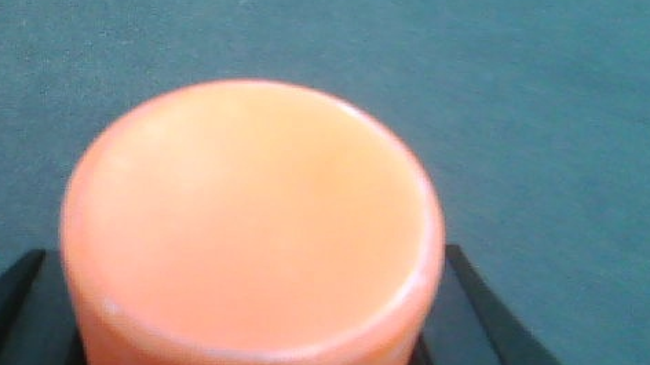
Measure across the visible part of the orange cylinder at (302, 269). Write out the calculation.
Real size ~ 4.1 cm
Edges: (65, 269), (439, 269)
Size in pixels = 439 - 65 = 374 px
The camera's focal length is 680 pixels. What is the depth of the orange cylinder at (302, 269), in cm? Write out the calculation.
Depth = focal length * real size / size in pixels = 680 * 4.1 / 374 = 7.5 cm
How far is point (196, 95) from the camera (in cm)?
9.5
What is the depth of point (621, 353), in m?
0.29
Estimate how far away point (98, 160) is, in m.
0.09
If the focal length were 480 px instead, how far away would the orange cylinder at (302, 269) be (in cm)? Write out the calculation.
Depth = focal length * real size / size in pixels = 480 * 4.1 / 374 = 5.3 cm
